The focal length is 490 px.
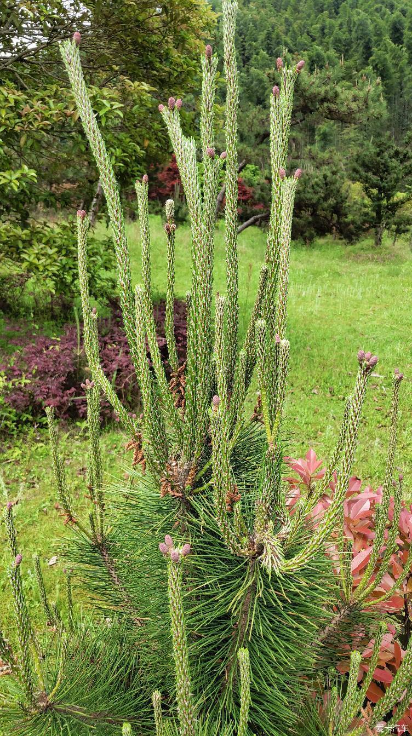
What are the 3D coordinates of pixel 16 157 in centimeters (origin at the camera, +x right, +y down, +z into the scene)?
(-296, -329, 768)

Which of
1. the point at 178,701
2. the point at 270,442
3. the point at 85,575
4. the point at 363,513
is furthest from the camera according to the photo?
the point at 363,513

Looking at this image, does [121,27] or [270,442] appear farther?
[121,27]

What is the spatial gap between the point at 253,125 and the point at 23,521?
15873 mm

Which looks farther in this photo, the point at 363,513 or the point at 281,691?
the point at 363,513

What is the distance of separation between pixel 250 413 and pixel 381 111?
1440 cm

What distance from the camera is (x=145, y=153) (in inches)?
299

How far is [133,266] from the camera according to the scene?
13.4 m

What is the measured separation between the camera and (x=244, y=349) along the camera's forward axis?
133 cm

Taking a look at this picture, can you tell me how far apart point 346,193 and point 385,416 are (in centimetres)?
1406

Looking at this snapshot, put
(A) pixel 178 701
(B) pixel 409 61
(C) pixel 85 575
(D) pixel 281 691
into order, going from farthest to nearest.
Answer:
(B) pixel 409 61 > (C) pixel 85 575 > (D) pixel 281 691 > (A) pixel 178 701

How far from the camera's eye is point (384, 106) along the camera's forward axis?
1733 cm

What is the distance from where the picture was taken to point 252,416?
1.50 meters

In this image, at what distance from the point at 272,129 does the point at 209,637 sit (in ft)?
4.01

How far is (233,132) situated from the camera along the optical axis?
1.17 meters

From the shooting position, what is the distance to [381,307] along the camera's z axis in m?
11.3

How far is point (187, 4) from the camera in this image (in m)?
6.25

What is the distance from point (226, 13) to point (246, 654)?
4.16 ft

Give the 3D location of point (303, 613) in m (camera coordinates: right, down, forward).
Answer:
(0.25, 0.63, 1.25)

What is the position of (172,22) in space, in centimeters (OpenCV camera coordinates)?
(-44, -450, 638)

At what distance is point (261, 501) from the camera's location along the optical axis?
110cm

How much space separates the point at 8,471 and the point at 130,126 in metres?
5.11

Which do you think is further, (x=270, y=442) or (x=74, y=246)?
(x=74, y=246)
